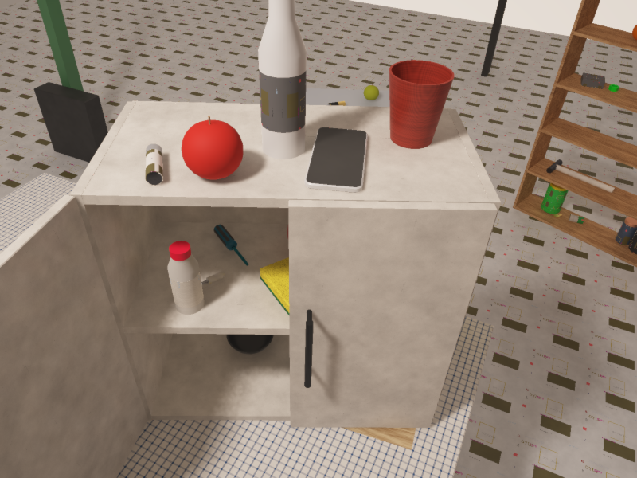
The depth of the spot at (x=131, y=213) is 81.7 centimeters.
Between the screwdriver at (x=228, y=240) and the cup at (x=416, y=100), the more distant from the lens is the screwdriver.
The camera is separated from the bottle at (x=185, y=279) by 76.1 centimeters.
